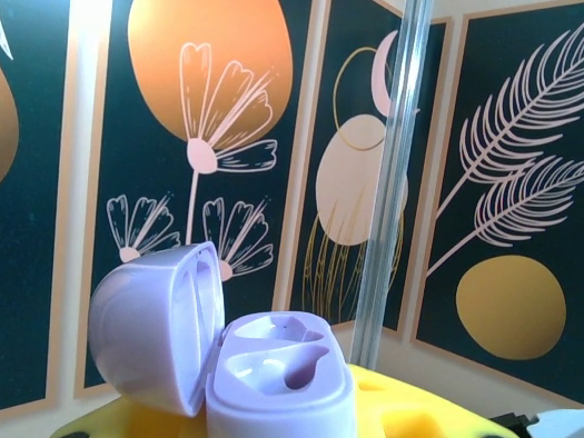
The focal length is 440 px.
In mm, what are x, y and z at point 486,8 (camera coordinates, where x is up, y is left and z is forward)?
(372, -344, 786)

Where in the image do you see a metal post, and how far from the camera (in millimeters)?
[393,157], 889 millimeters

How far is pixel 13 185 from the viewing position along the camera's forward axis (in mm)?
436

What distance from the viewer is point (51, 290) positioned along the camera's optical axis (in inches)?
18.87

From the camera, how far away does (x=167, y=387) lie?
0.198ft

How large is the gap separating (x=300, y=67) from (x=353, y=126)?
0.555 ft

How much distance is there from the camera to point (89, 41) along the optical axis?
464 millimetres

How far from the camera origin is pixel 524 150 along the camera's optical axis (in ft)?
2.435

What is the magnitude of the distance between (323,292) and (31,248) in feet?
1.688

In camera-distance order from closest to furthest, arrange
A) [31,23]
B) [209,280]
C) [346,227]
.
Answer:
1. [209,280]
2. [31,23]
3. [346,227]

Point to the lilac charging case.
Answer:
(281, 399)

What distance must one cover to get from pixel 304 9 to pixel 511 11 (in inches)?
14.36

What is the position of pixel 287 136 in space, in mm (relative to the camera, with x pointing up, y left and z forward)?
(131, 7, 698)

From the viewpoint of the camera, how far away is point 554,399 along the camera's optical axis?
70.7 centimetres

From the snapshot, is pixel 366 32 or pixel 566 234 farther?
pixel 366 32

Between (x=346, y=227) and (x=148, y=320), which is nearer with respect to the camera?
(x=148, y=320)

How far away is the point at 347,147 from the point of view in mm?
809

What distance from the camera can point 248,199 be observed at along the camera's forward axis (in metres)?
0.663

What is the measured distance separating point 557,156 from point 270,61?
477mm
